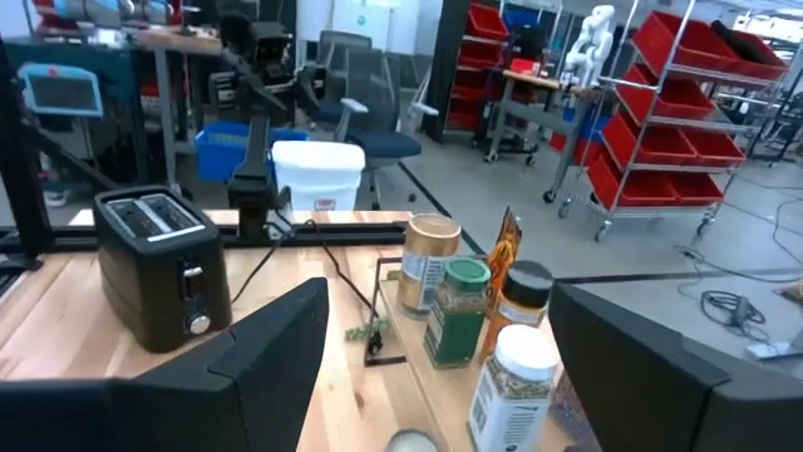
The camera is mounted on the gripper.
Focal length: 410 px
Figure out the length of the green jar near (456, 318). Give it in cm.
It comes to about 11.3 centimeters.
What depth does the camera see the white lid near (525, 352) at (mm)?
I'd estimate 287 millimeters.
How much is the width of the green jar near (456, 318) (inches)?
Around 1.9 inches, I'd say.
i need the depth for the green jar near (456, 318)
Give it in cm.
It's about 37.7 centimeters away.
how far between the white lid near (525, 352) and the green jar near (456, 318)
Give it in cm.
Roughly 9.7 centimeters.
